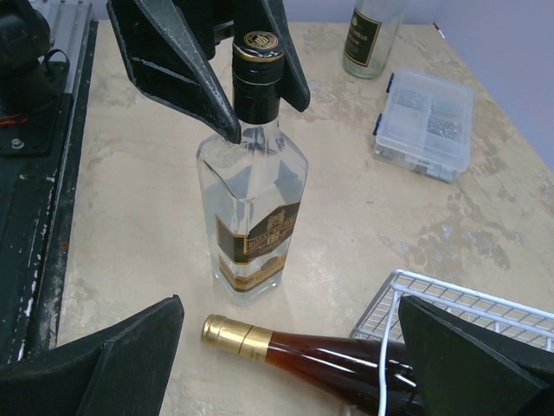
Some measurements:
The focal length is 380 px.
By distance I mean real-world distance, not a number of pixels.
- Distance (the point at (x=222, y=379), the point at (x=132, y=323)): 28.2 centimeters.
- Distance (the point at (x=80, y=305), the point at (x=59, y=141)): 24.3 centimeters.
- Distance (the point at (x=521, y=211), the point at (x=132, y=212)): 53.3 centimeters.
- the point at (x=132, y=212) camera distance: 46.3 centimeters.
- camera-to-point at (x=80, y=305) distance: 39.1 centimeters.
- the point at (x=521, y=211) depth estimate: 52.4 centimeters.
